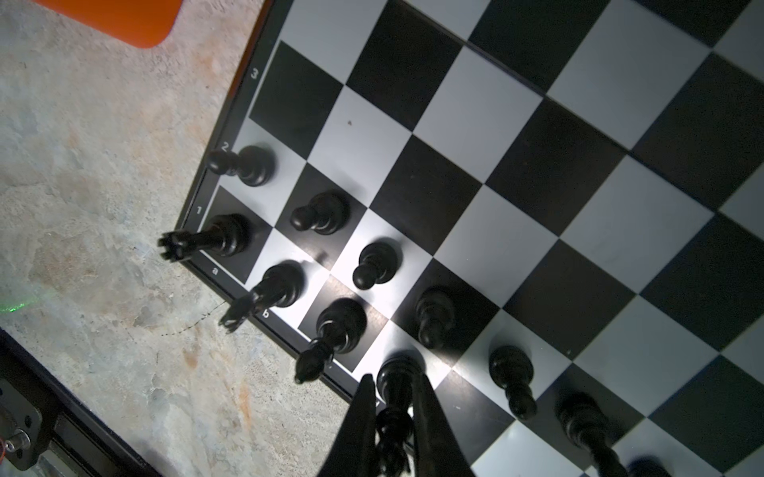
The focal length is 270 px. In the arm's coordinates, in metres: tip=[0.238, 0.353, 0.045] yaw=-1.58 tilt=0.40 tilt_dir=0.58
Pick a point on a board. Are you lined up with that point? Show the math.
Board: at (539, 141)
Going straight down, the gripper lands at: (400, 354)
Gap right in the image ≈ 0.049 m
Gap up in the image ≈ 0.079 m
Image right, in the arm's axes = (cos(yaw), sin(yaw)) = (cos(-1.58), sin(-1.58)) = (-0.009, -1.000)
Image up, in the arm's axes = (-sin(yaw), cos(yaw)) = (1.000, -0.009)
Move = gap right × image right + gap up × image up = 0.049 × (-0.009, -1.000) + 0.079 × (1.000, -0.009) = (0.079, -0.050) m
Goal = tip + move = (0.238, 0.353) + (0.079, -0.050) = (0.317, 0.303) m
Length of the move = √(0.079² + (-0.050)²) = 0.093 m
Lined up (within 0.02 m)? 0.093 ≥ 0.02, so no
